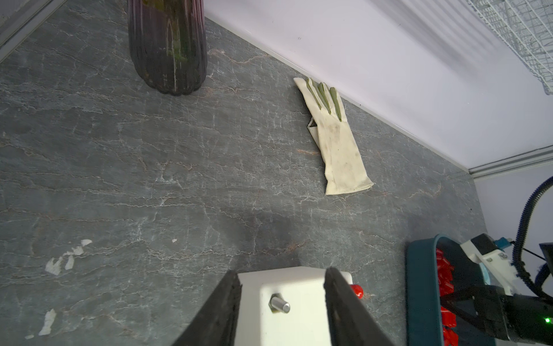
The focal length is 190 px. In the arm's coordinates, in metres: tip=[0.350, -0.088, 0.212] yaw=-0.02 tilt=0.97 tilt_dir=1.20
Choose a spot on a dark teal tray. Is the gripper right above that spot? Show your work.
Dark teal tray: at (425, 334)
Spot straight below the gripper: (212, 269)
Offset right in the picture ≈ 0.351 m
Offset up in the picture ≈ -0.097 m
Picture right, in the arm's axes = (cos(yaw), sin(yaw)) = (cos(-0.02), sin(-0.02)) = (1.000, -0.020)
Picture up, in the arm's axes = (-sin(yaw), cos(yaw)) = (0.020, 1.000)
Move = offset right × picture right + offset up × picture up = 0.351 × (1.000, -0.020) + (-0.097) × (0.020, 1.000) = (0.349, -0.104) m
Goal = tip + move = (0.350, -0.088) + (0.349, -0.104) = (0.699, -0.192) m
Length of the move = √(0.349² + (-0.104)²) = 0.364 m
Lined up (within 0.02 m)? 0.364 ≥ 0.02, so no
